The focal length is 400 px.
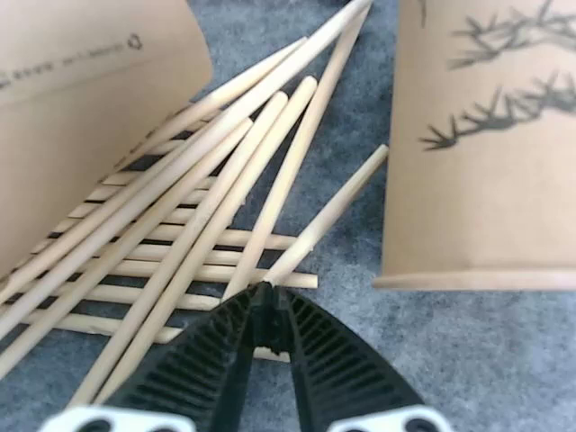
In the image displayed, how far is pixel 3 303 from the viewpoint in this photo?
14.1 cm

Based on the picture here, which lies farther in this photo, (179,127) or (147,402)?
(179,127)

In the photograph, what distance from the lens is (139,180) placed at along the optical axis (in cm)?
13.6

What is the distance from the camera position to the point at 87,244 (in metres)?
0.131

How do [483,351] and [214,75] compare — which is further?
[214,75]

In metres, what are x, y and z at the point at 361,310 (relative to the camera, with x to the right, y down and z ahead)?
(0.020, 0.030, 0.131)

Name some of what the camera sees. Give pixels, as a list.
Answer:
- printed cup [486,161]

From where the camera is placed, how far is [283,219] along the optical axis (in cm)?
13.7

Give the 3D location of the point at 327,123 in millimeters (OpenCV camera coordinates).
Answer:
(10, -32, 141)

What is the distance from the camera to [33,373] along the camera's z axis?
138mm

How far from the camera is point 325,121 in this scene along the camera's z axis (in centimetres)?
14.1

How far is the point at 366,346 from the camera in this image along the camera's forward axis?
9.5 cm

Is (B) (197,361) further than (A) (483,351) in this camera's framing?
No

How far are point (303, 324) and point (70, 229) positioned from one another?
0.278 feet

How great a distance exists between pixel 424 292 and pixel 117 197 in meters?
0.105

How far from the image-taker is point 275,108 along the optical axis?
132mm

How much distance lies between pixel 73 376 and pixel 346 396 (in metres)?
0.103

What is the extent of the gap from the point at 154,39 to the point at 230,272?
2.80 inches
